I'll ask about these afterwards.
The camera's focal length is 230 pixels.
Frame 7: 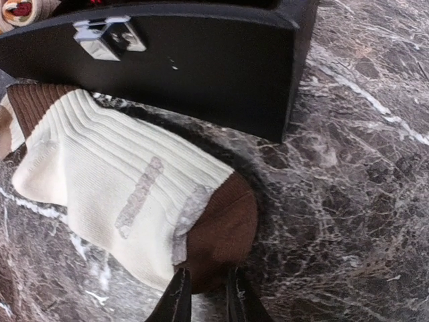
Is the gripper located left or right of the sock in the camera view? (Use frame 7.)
right
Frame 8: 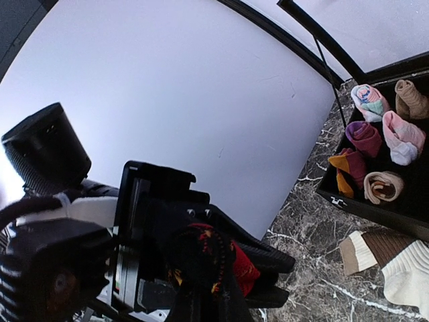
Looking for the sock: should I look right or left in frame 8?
right
